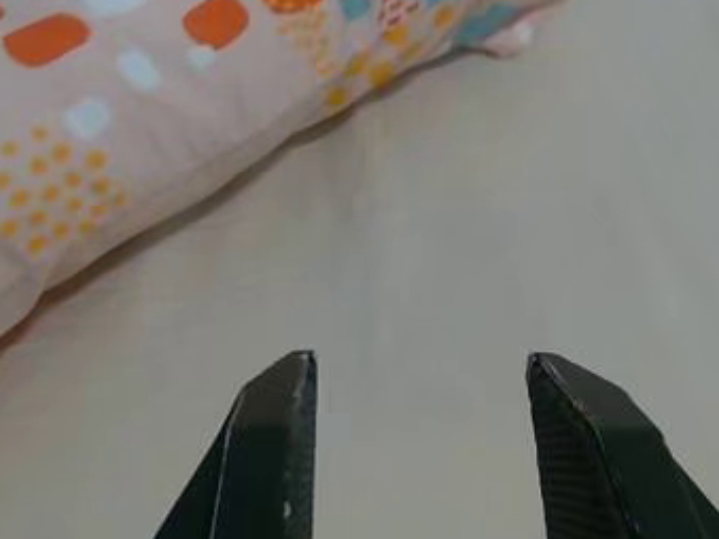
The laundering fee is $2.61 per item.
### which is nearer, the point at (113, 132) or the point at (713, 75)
The nearer one is the point at (113, 132).

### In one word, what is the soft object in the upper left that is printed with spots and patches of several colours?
Pillow

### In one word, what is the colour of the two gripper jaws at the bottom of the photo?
Black

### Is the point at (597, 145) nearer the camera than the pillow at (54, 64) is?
nope

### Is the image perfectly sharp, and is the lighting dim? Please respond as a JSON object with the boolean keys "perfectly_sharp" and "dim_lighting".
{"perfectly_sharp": false, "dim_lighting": true}

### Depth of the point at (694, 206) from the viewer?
I'd estimate 0.497 m.

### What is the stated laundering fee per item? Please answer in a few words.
$2.61 per item

